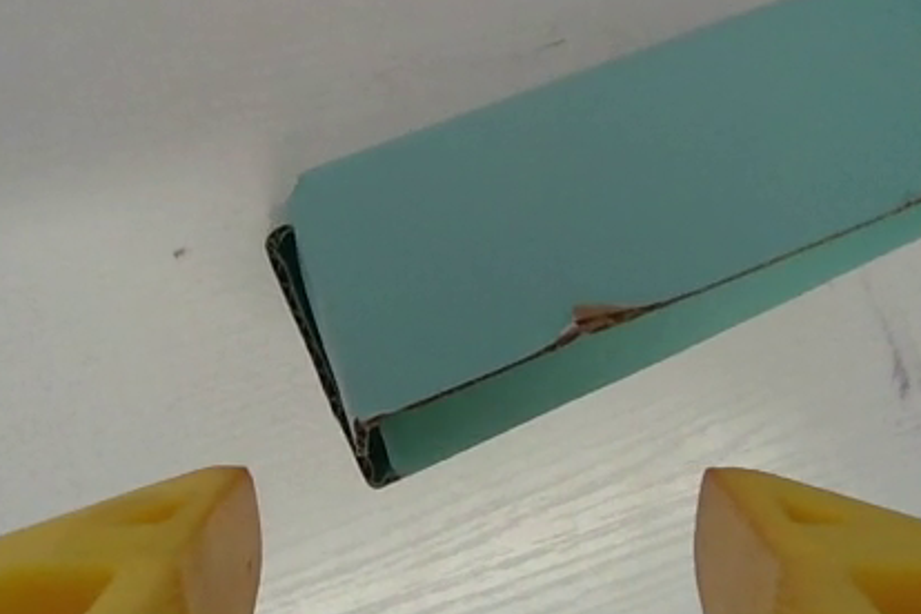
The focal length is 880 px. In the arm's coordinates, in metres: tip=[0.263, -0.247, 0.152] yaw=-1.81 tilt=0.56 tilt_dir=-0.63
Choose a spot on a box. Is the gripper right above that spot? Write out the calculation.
Box: pixel (510, 256)
Where the gripper would land: (441, 442)
Gap right in the image ≈ 0.008 m
Gap up in the image ≈ 0.027 m
Image right, in the arm's axes = (cos(yaw), sin(yaw)) = (cos(-1.81), sin(-1.81)) = (-0.237, -0.972)
Image up, in the arm's axes = (-sin(yaw), cos(yaw)) = (0.972, -0.237)
Move = gap right · image right + gap up · image up = 0.008 · (-0.237, -0.972) + 0.027 · (0.972, -0.237) = (0.024, -0.014) m
Target = tip + move = (0.263, -0.247) + (0.024, -0.014) = (0.287, -0.261) m
Distance to move = √(0.024² + (-0.014)²) = 0.028 m
Lined up (within 0.02 m)? 0.028 ≥ 0.02, so no
